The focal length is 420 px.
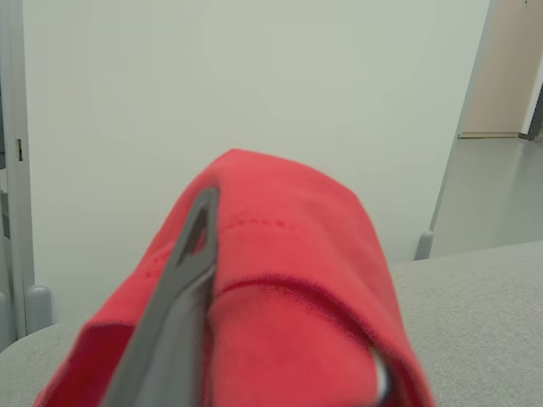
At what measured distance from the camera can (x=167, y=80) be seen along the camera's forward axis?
70.3 centimetres

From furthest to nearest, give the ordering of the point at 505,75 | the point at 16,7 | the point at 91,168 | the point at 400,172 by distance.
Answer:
the point at 505,75
the point at 400,172
the point at 91,168
the point at 16,7

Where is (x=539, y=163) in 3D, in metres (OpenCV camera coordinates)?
(1.838, -0.281, 3.089)

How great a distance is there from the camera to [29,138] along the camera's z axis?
0.638 meters

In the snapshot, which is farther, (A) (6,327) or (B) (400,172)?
(B) (400,172)

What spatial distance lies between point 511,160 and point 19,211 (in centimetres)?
316.6

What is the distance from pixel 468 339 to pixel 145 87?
598mm

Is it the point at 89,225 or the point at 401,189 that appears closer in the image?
the point at 89,225

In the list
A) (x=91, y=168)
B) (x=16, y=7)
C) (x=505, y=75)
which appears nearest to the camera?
(x=16, y=7)

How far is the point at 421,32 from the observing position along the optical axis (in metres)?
0.896

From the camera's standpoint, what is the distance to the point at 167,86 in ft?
2.319

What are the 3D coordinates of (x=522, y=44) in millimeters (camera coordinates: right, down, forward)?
(1905, -1215, 3373)

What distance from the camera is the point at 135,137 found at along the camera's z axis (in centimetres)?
71.8

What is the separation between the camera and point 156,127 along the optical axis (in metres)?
0.727

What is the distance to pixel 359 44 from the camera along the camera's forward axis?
841 millimetres

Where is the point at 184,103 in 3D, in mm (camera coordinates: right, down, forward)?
(-154, -180, 734)

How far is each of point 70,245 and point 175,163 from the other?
250 millimetres

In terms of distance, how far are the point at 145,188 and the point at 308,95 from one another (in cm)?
36.7

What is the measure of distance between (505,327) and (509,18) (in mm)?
3353

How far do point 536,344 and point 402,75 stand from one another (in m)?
0.590

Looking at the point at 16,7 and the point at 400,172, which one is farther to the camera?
the point at 400,172

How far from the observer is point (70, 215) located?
2.340 ft

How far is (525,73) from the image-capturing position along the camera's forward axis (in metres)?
3.512
